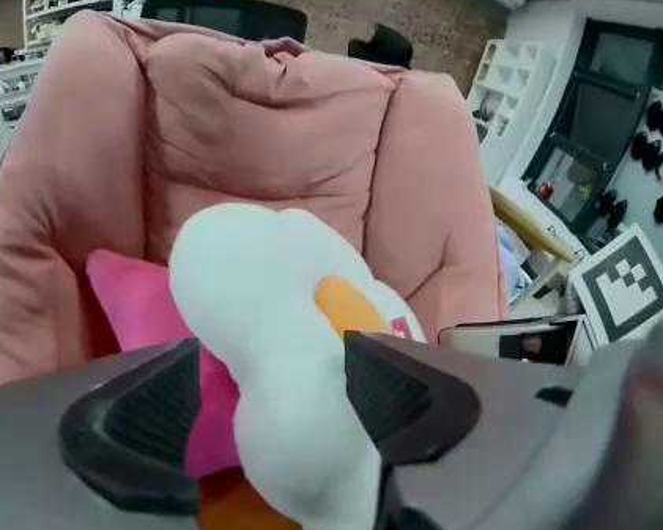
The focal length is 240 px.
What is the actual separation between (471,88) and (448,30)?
2.665 feet

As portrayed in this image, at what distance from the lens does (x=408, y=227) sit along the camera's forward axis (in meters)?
0.347

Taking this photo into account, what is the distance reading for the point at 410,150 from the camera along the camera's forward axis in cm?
33.4

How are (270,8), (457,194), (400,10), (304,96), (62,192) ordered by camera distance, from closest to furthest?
(62,192) < (304,96) < (457,194) < (270,8) < (400,10)

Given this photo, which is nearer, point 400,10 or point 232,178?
point 232,178

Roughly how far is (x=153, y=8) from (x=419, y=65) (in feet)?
10.437

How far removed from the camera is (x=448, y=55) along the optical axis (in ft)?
7.409

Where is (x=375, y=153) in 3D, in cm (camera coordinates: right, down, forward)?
(7.9, -17.8, 36.8)

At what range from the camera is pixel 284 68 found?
235mm

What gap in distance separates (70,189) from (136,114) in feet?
0.416

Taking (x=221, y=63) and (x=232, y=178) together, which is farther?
(x=232, y=178)

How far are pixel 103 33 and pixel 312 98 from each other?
293mm

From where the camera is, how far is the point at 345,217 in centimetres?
37.3

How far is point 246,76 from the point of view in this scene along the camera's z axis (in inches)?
8.53

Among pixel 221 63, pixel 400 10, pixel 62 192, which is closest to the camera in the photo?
pixel 62 192

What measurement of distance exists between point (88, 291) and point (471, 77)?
3.980 m

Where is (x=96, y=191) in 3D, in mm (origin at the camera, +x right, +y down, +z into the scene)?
(-241, -68, 162)

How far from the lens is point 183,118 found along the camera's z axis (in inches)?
8.41

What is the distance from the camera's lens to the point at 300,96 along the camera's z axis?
0.835 feet

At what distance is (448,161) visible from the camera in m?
0.321

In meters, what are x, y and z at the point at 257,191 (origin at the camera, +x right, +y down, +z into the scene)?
(-0.104, -0.105, 0.317)

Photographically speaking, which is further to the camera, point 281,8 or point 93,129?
point 281,8

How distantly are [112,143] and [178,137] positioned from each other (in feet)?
0.272
